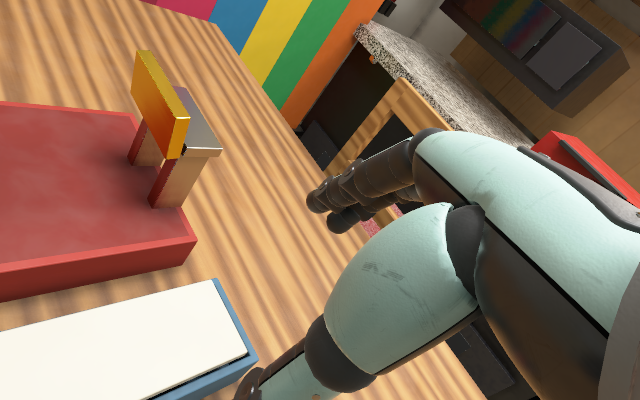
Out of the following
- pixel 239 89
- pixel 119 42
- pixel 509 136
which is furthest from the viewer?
pixel 509 136

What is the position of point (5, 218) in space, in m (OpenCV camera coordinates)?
(-0.333, 0.020, 0.430)

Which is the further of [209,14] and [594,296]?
[209,14]

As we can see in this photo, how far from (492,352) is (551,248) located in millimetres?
1720

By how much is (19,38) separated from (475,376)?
1.74 metres

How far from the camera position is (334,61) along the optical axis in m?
1.85

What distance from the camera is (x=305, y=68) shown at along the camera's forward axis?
178.1cm

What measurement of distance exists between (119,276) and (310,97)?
1.58 meters

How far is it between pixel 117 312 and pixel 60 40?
62.3 cm

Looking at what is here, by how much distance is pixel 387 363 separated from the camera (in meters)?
0.08

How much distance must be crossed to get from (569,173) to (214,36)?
125.2 cm

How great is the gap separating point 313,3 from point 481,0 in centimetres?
78.4

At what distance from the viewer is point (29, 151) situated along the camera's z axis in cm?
50.2

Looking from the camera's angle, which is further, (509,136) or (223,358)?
(509,136)

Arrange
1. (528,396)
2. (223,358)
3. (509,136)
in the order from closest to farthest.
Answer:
(223,358) → (528,396) → (509,136)

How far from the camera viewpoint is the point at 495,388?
5.071 feet

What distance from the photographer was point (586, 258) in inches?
2.21

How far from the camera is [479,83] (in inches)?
99.75

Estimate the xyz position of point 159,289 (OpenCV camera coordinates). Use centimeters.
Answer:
(-21.5, 12.0, 54.5)

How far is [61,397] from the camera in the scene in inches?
13.55

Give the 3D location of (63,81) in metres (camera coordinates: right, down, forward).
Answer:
(-0.446, -0.206, 0.707)

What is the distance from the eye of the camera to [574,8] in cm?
208.3

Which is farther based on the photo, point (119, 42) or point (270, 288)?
point (119, 42)
